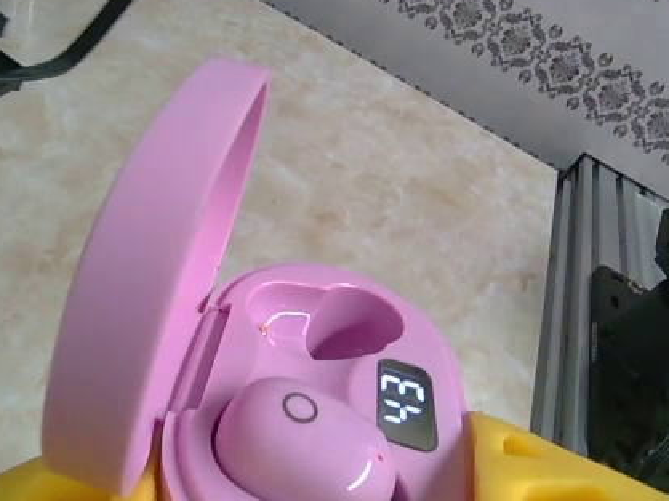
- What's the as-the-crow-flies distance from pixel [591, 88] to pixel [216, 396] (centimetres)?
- about 68.6 cm
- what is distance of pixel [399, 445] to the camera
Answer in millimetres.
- about 79 mm
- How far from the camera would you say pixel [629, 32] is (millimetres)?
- about 629 mm
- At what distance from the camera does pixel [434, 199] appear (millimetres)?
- about 524 mm
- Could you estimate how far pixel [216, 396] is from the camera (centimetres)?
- about 7.8 cm
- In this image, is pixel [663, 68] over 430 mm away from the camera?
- yes
